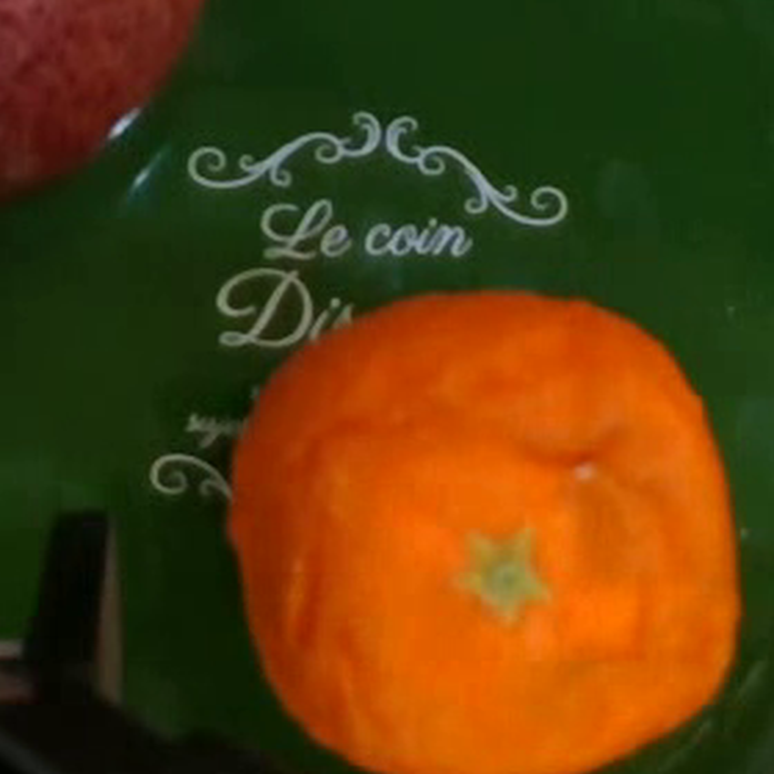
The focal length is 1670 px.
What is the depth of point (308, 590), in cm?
19.1
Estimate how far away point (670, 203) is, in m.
0.239
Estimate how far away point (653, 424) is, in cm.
18.9
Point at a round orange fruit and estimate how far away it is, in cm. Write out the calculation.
Pixel: (482, 526)
Endpoints: (244, 583), (728, 495)
Apparent size = sqrt((728 - 244)**2 + (583 - 495)**2) = 492 px
Physical size ~ 5.7 cm
Depth = focal length * physical size / apparent size = 1670 * 5.7 / 492 = 19.3 cm
